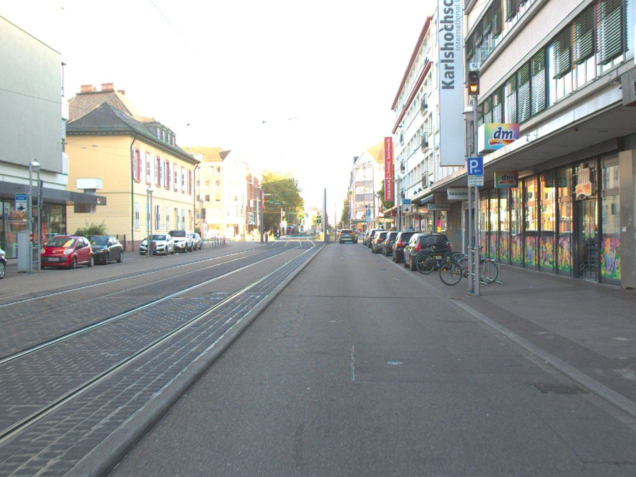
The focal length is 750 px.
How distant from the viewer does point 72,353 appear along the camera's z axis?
9.44 metres

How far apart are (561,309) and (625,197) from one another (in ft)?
14.0

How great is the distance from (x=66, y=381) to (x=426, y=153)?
52.2m

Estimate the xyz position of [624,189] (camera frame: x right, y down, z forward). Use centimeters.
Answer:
(714, -109, 1710)

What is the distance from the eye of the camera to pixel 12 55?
38.1 metres

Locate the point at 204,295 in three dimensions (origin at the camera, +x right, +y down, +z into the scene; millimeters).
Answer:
(-2659, 1260, 17782)

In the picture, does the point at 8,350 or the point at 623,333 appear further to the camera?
the point at 623,333

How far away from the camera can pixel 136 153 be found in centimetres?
6171

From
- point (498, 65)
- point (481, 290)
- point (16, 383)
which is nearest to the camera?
point (16, 383)

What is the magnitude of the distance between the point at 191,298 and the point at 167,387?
32.7 feet

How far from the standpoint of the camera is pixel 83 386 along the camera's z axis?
741 cm

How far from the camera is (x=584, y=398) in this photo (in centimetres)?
713

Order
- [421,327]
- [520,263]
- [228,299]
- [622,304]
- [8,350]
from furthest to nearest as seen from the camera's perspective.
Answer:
[520,263] → [228,299] → [622,304] → [421,327] → [8,350]

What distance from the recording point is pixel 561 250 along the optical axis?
22572mm

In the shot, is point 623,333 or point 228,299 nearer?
point 623,333

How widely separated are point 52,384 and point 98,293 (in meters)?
11.8

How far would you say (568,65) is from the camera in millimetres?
21227

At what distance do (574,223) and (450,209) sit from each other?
23.1m

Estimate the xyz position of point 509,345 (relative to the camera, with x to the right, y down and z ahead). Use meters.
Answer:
(2.74, 1.46, 10.61)

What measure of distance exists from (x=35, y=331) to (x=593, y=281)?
13986mm

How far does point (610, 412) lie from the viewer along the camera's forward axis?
656 cm

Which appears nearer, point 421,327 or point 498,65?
point 421,327

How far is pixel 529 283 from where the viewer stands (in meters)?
20.5
